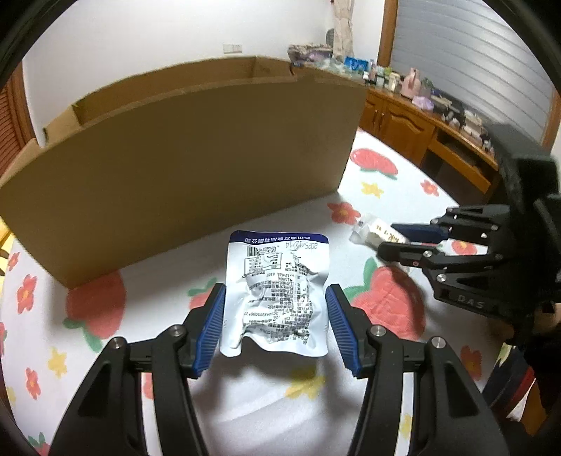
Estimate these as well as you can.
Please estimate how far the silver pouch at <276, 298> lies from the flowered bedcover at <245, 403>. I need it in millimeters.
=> Approximately 76 mm.
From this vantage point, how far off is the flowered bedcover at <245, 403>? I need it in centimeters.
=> It's roughly 10.6 cm from the lens.
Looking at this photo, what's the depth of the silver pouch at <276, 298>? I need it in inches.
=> I'd estimate 4.7 in.
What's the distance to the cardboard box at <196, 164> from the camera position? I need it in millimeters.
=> Maybe 124 mm.
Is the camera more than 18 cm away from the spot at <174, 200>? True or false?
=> False
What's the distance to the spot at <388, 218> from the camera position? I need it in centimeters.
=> 22.4 cm, roughly.
